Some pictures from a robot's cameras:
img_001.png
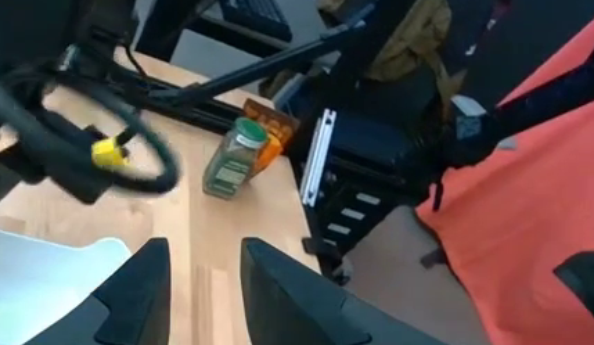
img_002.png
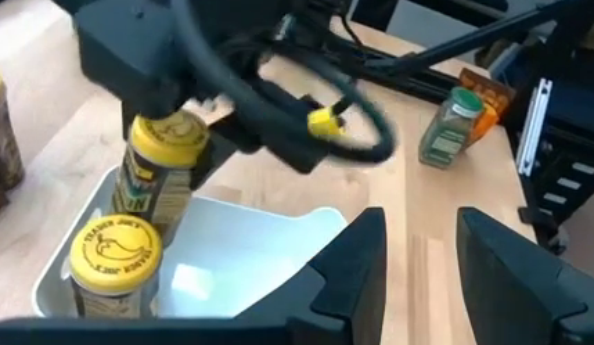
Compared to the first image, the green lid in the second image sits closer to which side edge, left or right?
right
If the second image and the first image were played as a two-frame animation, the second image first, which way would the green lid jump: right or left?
left
